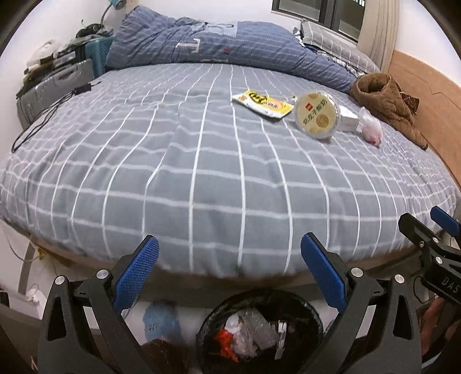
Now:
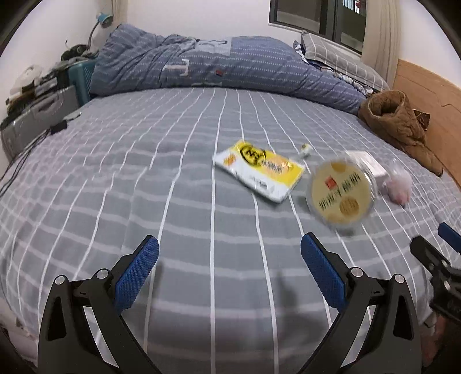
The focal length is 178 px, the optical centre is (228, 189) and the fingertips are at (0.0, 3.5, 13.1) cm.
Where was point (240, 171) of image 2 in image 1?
[250, 103]
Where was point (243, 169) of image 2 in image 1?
[251, 103]
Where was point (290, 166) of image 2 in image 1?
[284, 105]
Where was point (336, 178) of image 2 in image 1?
[312, 103]
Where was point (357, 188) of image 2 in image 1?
[326, 109]
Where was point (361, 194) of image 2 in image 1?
[329, 113]
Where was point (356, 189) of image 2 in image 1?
[325, 109]
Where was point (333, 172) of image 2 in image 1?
[309, 99]
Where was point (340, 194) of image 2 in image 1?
[316, 113]
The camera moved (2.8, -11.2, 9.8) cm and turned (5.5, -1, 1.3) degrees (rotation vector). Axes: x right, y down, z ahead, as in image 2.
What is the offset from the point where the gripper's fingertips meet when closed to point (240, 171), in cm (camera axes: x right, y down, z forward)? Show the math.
Match in image 1: (250, 103)
Lens distortion: too large to triangulate
Estimated depth: about 23.2 cm
Right of the camera = (x - centre x) * depth / focal length = (240 - 228) * 23.2 / 178 = 1.6 cm
Down from the camera = (y - centre y) * depth / focal length = (171 - 189) * 23.2 / 178 = -2.3 cm
Offset = (right, down, depth) - fingertips = (1.6, -2.3, 23.2) - (0.0, 3.5, 13.1) = (1.6, -5.8, 10.1) cm
Would closing now pinch that exact spot? no
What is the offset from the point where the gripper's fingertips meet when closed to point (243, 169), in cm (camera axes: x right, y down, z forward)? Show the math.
Match in image 1: (251, 103)
Lens distortion: too large to triangulate
Estimated depth: about 23.4 cm
Right of the camera = (x - centre x) * depth / focal length = (243 - 228) * 23.4 / 178 = 2.0 cm
Down from the camera = (y - centre y) * depth / focal length = (169 - 189) * 23.4 / 178 = -2.6 cm
Offset = (right, down, depth) - fingertips = (2.0, -2.6, 23.4) - (0.0, 3.5, 13.1) = (2.0, -6.1, 10.3) cm
Would closing now pinch that exact spot? no
